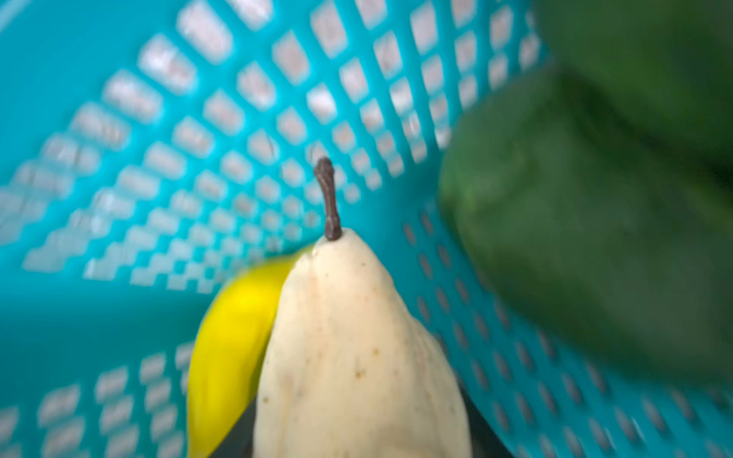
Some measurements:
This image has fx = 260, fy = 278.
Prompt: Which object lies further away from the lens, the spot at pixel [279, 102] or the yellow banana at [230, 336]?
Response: the yellow banana at [230, 336]

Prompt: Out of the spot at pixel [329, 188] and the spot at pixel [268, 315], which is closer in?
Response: the spot at pixel [329, 188]

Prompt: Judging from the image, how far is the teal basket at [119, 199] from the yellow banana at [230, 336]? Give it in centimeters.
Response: 6.1 cm

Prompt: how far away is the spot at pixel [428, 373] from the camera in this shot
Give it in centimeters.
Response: 6.5 cm

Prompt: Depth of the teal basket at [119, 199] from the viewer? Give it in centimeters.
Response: 8.2 cm

